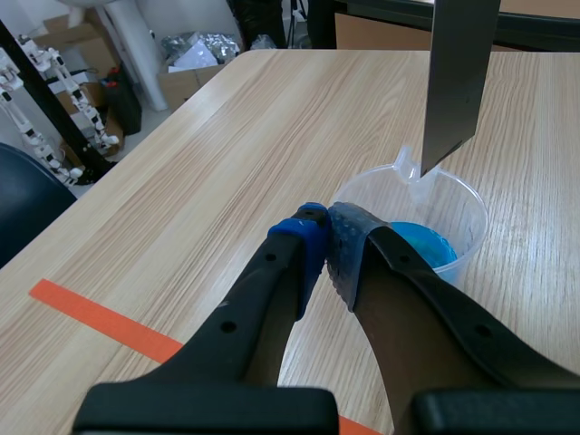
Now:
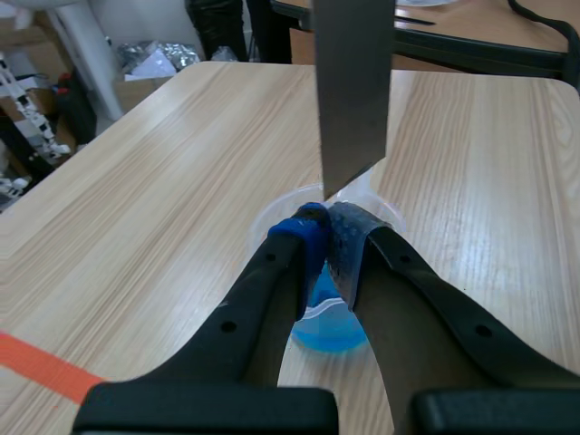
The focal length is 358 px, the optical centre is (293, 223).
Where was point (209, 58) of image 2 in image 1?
[249, 47]
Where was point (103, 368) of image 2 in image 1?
[185, 336]
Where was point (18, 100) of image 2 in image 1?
[73, 94]
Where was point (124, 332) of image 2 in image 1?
[201, 304]
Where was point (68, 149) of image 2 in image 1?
[117, 140]
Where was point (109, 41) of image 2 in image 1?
[152, 34]
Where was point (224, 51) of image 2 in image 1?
[263, 39]
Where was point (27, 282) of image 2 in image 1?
[110, 258]
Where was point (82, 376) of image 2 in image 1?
[167, 342]
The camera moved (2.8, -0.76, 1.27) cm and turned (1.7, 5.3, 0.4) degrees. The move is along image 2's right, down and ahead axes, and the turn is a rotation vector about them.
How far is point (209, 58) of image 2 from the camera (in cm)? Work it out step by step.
In image 1: (249, 47)
Lens distortion: small
With the camera's turn undone = (249, 47) rotated by (-1.7, -5.3, -0.4) degrees = (215, 58)
Disparity in x = 215 - 209 = 6 px, too small to triangulate
Depth ≈ 216.4 cm
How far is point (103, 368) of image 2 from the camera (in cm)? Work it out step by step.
In image 1: (185, 336)
Lens distortion: small
With the camera's turn undone = (185, 336) rotated by (-1.7, -5.3, -0.4) degrees = (147, 353)
Disparity in x = 147 - 103 = 44 px
Pixels from centre = 147 - 293 = -146 px
Depth = (focal length × move right - pixels from centre × move ahead) / disparity = (358 × 2.8 - (-146) × 1.27) / 44 = (1002.4 - (-185.42)) / 44 = 1187.82 / 44 = 27.0 cm
